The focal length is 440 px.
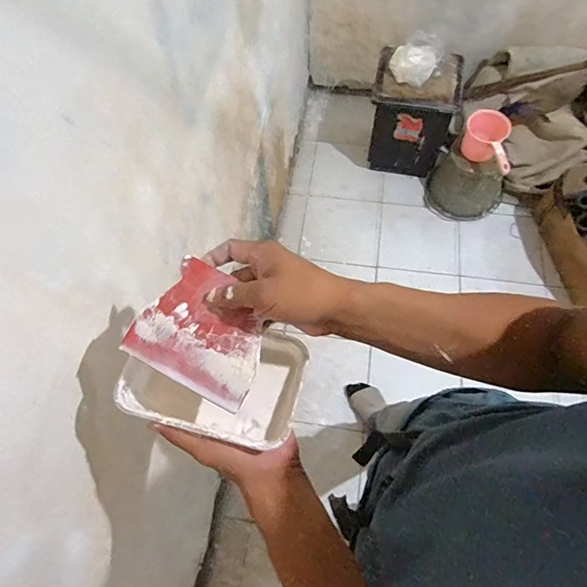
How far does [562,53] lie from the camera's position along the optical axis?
1.605 meters

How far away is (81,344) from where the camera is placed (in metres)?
0.458

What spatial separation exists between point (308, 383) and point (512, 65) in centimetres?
138.5

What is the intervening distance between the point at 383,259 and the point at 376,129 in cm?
46.0

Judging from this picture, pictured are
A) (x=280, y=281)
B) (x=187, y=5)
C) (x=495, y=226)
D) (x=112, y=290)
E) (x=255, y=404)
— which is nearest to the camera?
(x=280, y=281)

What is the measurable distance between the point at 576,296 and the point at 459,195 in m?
0.512

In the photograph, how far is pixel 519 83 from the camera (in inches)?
62.46

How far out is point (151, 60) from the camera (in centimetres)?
54.1

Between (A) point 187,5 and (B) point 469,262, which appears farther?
(B) point 469,262

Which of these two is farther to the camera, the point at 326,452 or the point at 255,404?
the point at 326,452

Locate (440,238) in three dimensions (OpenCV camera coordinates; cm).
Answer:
(53.7, -20.1, 161.0)

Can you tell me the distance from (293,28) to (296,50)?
0.080m

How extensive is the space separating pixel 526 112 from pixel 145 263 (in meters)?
1.436

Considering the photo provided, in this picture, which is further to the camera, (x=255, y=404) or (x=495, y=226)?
(x=495, y=226)

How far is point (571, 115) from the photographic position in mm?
1467

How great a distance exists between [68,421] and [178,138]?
1.371 ft

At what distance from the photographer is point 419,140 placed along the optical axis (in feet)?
5.047

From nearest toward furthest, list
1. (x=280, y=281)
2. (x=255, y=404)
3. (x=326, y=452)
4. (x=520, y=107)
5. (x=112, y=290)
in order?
1. (x=280, y=281)
2. (x=255, y=404)
3. (x=112, y=290)
4. (x=326, y=452)
5. (x=520, y=107)

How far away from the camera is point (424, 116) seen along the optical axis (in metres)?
1.453

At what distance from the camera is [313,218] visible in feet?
5.401

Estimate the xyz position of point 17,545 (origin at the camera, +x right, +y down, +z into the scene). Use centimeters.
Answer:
(-25.1, 22.9, 40.1)

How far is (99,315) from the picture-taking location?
486 mm

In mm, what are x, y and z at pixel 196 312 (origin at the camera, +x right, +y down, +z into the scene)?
(-90, 17, 407)
